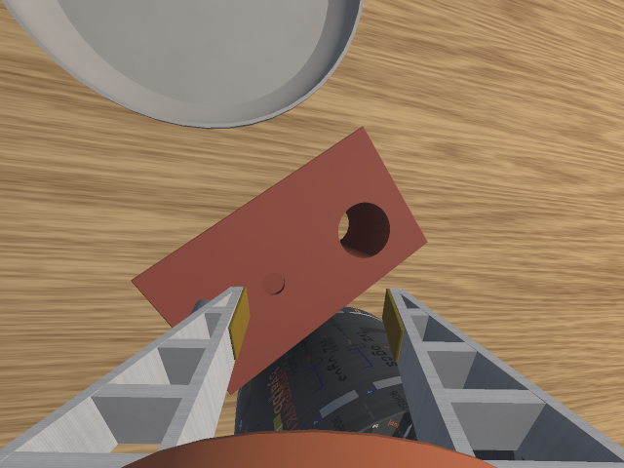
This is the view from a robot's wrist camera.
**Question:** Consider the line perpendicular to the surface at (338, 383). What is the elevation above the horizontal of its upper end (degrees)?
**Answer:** 0

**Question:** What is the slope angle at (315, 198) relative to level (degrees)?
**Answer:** 0

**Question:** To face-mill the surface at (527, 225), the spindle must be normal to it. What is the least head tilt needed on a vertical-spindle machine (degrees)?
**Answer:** 0

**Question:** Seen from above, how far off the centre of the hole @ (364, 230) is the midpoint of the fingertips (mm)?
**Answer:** 45

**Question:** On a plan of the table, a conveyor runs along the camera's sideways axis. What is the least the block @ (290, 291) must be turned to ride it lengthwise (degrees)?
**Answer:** 34

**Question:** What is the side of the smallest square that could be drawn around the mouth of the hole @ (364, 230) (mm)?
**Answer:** 31

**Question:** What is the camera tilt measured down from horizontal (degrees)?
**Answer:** 75

